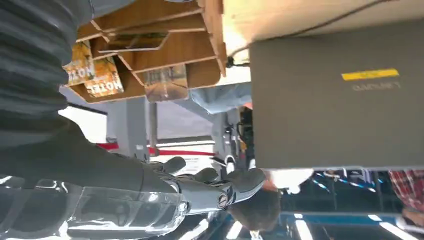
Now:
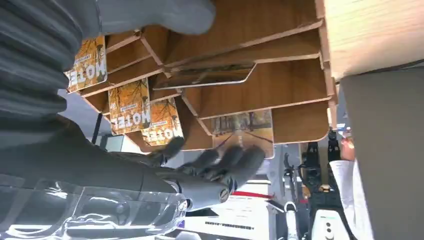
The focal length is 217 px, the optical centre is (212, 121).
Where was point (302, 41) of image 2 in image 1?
[195, 19]
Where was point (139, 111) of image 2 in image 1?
[83, 67]
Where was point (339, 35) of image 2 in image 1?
[240, 10]
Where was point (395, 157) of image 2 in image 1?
[273, 99]
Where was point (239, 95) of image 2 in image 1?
[161, 54]
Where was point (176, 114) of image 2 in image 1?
[115, 69]
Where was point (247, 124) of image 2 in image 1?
[169, 76]
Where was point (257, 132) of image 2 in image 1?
[176, 81]
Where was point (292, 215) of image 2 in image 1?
[231, 167]
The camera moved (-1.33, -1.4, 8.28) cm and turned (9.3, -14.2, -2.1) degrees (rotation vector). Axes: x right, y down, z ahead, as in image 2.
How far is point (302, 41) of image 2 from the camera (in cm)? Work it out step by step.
In image 1: (195, 19)
Lens distortion: small
Without the rotation = (195, 19) rotated by (-9.3, 14.2, 2.1) degrees = (252, 59)
Disparity in x = 252 - 302 = -50 px
Pixels from centre = 252 - 212 = 40 px
Depth = (focal length * move right - pixels from centre * move ahead) / disparity = (217 * (-1.33) - 40 * 8.28) / (-50) = (-288.61 - 331.2) / (-50) = -619.81 / (-50) = 12.4 cm
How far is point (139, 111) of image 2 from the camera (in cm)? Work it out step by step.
In image 1: (83, 67)
Lens distortion: small
Without the rotation = (83, 67) rotated by (-9.3, 14.2, 2.1) degrees = (151, 104)
Disparity in x = 151 - 139 = 12 px
Pixels from centre = 151 - 212 = -61 px
Depth = (focal length * move right - pixels from centre * move ahead) / disparity = (217 * (-1.33) - (-61) * 8.28) / 12 = (-288.61 - (-505.08)) / 12 = 216.47 / 12 = 18.0 cm
